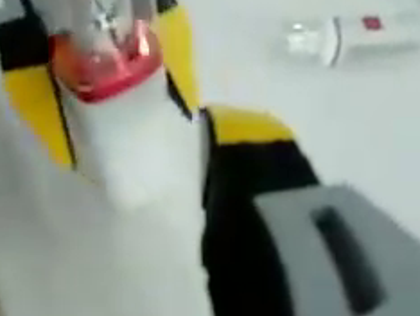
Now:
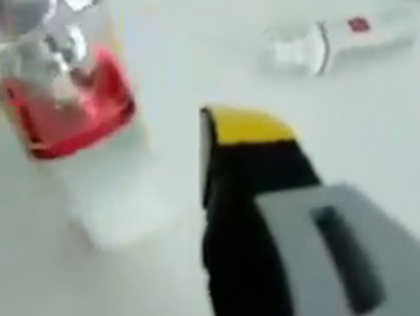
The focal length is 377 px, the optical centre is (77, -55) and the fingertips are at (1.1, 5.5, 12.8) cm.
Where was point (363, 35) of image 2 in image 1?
[376, 33]
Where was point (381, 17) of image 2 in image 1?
[395, 18]
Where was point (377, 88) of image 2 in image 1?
[382, 87]
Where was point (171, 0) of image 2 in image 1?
out of view
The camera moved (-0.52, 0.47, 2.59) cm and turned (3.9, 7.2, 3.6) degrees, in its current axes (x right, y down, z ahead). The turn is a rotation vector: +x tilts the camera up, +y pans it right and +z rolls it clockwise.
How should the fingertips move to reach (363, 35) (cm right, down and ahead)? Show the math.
Same point in image 1: (376, 33)
Lens distortion: too large to triangulate
Depth by eye: about 19.1 cm
Right of the camera: about 18.9 cm
Down from the camera: about 5.9 cm
Offset = (right, down, depth) - fingertips = (18.9, 5.9, 19.1) - (1.1, 5.5, 12.8) = (17.8, 0.4, 6.3) cm
Would closing now pinch that exact spot? no
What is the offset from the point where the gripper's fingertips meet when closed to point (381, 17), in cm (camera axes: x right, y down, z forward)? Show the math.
Same point in image 1: (395, 18)
Lens distortion: too large to triangulate
Depth by eye: about 19.7 cm
Right of the camera: about 21.4 cm
Down from the camera: about 5.0 cm
Offset = (right, down, depth) - fingertips = (21.4, 5.0, 19.7) - (1.1, 5.5, 12.8) = (20.3, -0.5, 6.9) cm
Would closing now pinch that exact spot? no
